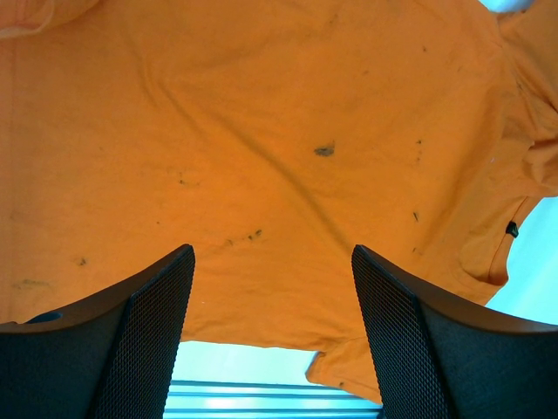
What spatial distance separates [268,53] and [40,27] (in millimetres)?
160

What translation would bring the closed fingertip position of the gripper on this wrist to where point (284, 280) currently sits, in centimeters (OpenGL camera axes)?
(0.9, -6.0, -24.1)

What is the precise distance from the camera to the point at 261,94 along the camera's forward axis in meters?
0.299

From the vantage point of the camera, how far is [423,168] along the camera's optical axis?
375mm

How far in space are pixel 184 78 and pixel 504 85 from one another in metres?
0.322

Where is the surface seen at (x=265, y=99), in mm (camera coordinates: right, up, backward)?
(-13, 98, -301)

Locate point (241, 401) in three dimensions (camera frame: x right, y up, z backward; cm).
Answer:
(-5.1, -25.7, -46.0)

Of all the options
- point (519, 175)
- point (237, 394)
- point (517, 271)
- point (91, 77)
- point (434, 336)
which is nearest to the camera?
point (434, 336)

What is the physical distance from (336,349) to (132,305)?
418 millimetres

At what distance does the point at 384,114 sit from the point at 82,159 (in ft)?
0.911

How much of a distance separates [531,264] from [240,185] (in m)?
0.453

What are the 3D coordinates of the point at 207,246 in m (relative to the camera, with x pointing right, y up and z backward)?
(-0.074, -0.036, -0.347)

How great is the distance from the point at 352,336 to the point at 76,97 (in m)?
0.409

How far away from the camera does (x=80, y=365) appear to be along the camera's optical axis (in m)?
0.065

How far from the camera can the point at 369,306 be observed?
13.0 centimetres

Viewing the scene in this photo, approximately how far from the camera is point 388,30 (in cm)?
30.3

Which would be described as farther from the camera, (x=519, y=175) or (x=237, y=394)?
(x=237, y=394)

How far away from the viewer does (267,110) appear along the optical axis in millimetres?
306

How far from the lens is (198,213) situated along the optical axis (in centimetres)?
33.0

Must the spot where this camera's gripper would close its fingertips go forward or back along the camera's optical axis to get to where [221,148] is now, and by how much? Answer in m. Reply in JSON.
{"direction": "forward", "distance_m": 0.160}

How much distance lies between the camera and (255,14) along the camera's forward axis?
27.1cm

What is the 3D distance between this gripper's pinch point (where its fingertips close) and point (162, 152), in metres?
0.191

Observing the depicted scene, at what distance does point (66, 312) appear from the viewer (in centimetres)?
8.0

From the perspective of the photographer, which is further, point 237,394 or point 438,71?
point 237,394

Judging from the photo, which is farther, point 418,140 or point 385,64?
point 418,140

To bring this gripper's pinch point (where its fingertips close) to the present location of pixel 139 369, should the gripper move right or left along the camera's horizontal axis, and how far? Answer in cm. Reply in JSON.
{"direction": "left", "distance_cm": 3.5}

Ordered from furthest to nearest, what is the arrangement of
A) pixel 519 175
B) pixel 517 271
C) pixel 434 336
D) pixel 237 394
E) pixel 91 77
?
pixel 517 271 > pixel 237 394 > pixel 519 175 > pixel 91 77 > pixel 434 336
